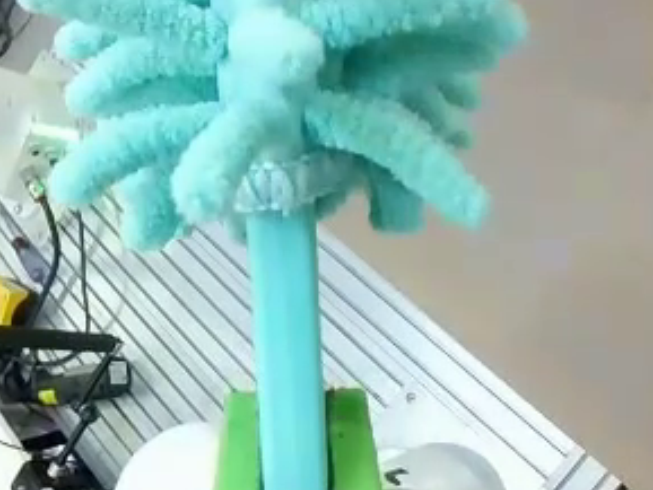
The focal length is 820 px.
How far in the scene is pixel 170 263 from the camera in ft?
3.488

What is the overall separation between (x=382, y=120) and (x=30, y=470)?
101.5 cm

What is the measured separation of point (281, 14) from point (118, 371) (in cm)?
104.0

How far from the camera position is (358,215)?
2.523 feet

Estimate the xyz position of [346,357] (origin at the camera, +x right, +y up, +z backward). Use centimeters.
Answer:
(2.3, -12.6, -90.5)

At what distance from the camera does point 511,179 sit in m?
0.696

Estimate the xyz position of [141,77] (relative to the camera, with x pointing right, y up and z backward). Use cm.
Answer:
(-2.5, 2.2, -10.6)

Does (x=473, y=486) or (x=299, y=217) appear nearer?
(x=299, y=217)

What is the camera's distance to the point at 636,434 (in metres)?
0.615

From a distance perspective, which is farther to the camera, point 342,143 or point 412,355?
point 412,355

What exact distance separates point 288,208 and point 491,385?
0.739 meters

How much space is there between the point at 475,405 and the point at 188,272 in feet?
1.383

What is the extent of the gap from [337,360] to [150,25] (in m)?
0.825

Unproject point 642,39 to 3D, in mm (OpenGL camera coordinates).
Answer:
(270, 173, -648)

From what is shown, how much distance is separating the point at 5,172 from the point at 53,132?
0.093 metres

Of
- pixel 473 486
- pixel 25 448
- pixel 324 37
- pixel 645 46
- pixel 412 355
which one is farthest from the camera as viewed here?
pixel 25 448

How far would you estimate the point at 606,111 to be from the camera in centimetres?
65.9

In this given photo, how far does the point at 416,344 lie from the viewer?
0.862 m

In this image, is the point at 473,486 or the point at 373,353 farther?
the point at 373,353

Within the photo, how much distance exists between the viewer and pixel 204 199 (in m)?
0.102

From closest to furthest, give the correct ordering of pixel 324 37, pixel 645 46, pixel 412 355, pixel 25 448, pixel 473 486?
1. pixel 324 37
2. pixel 645 46
3. pixel 473 486
4. pixel 412 355
5. pixel 25 448

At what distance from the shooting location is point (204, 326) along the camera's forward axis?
3.346ft

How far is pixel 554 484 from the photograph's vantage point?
30.05 inches
